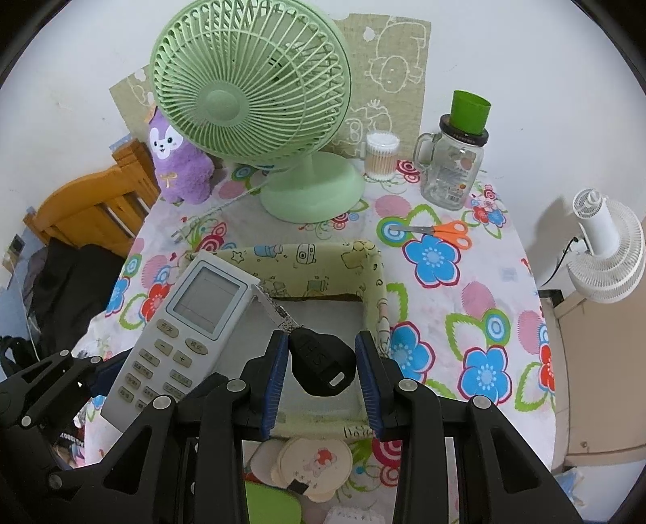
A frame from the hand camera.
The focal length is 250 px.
the depth at the point at column 252, row 212 in cm? A rough figure will do. Format: JSON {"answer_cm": 39}
Given 20cm, is the point at column 470, row 186 nearer the camera than that? Format: JSON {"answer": false}
I'd like the distance from the camera to the point at column 321, row 231. Use cm. A rough figure will do. Format: JSON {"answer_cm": 36}
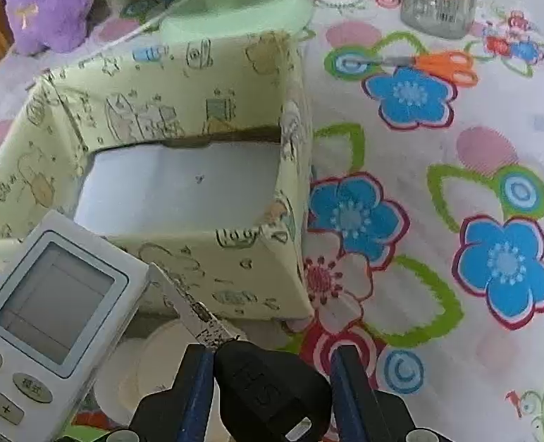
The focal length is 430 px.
the depth at the point at column 527, row 91 in cm? A rough figure will do. Format: JSON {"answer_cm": 35}
Given 40cm, is the point at column 511, row 362 nearer the camera than that? Format: JSON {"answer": true}
I'd like the distance from the camera to the point at column 397, row 173. Use cm. A rough figure will do. Format: JSON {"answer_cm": 32}
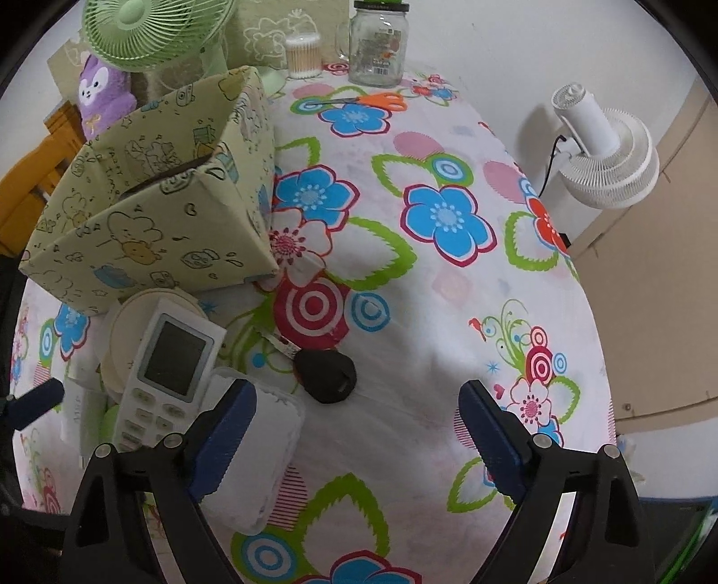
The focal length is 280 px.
the depth at the point at column 252, row 83 in cm? A rough figure will do. Format: JSON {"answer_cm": 13}
Given 10cm, is the point at column 470, row 319 nearer the camera than that? Format: JSON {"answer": false}
I'd like the distance from the camera to the point at column 338, row 79. Use cm. A rough figure will do. Format: JSON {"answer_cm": 32}
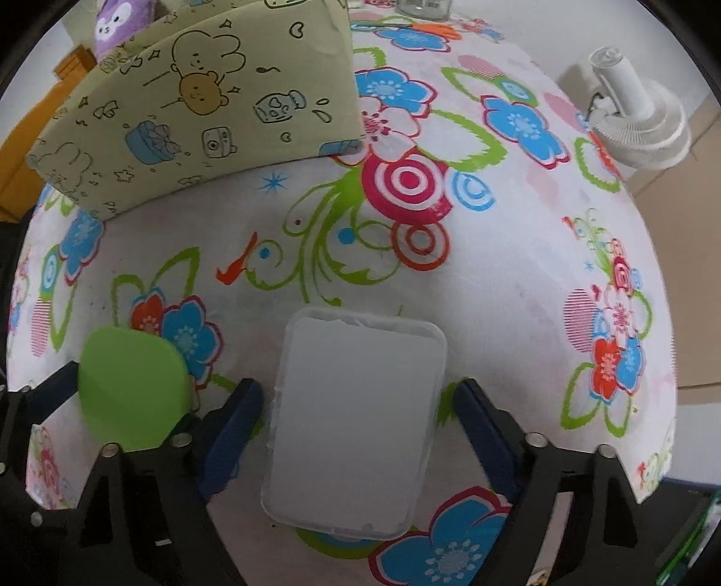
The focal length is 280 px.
the depth at the point at column 458, row 454 in cm? A rough figure will do. Format: JSON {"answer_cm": 11}
Given 10cm, is the point at column 468, row 160 nearer the camera than that? Format: JSON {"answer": false}
I'd like the distance from the camera to the point at column 251, row 335. Use cm. A rough figure will do. Format: JSON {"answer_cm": 12}
